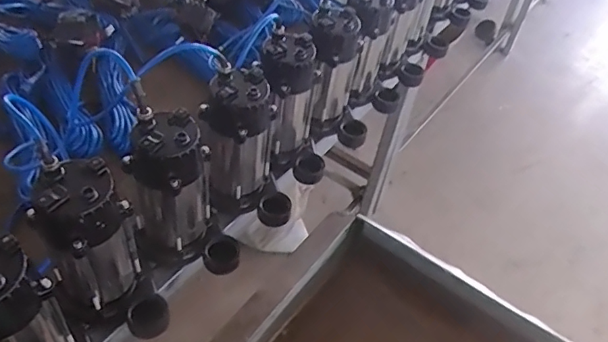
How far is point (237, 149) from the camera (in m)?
0.75
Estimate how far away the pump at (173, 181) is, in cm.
73.3
